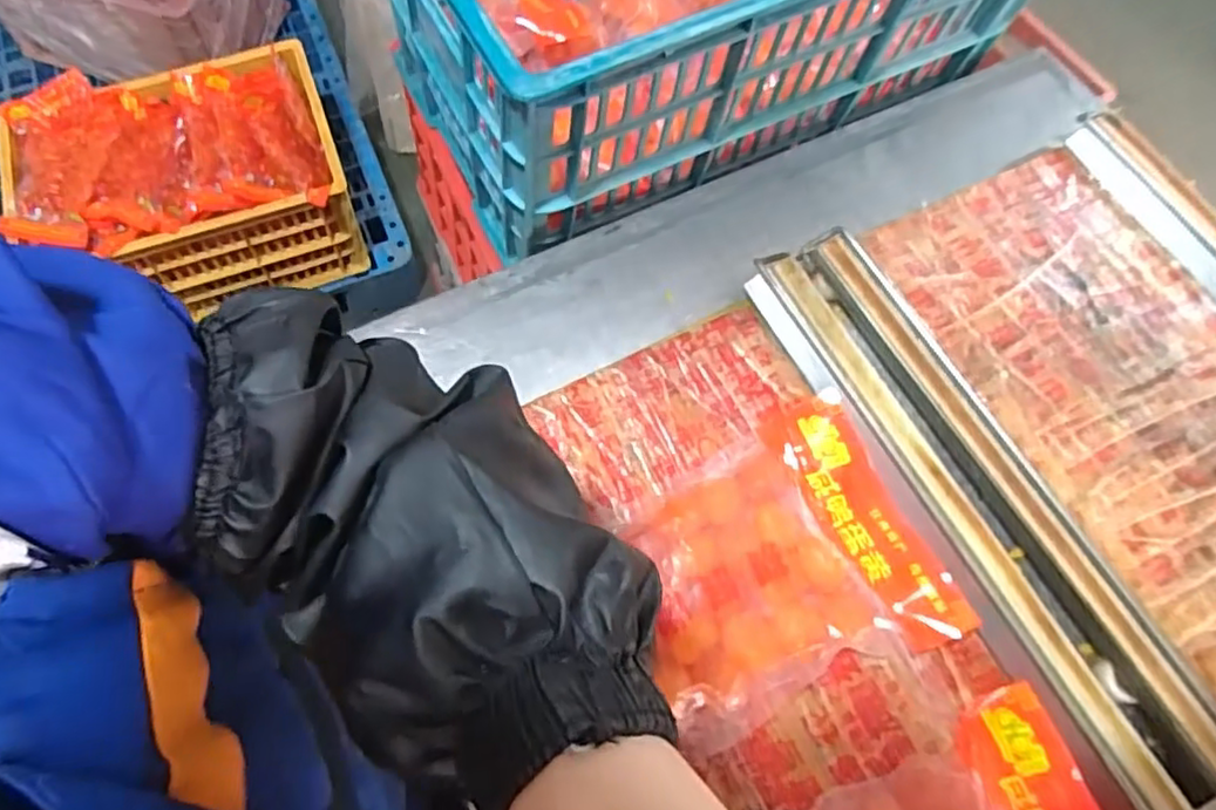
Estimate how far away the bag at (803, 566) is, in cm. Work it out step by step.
Edge pixels: (659, 686), (910, 522)
Actual size ≈ 17.5 cm
Apparent size = √((910 − 659)² + (686 − 522)²) = 300 px
Focal length ≈ 750 px
Distance from the camera = focal length × actual size ÷ apparent size = 750 × 17.5 ÷ 300 = 43.8 cm
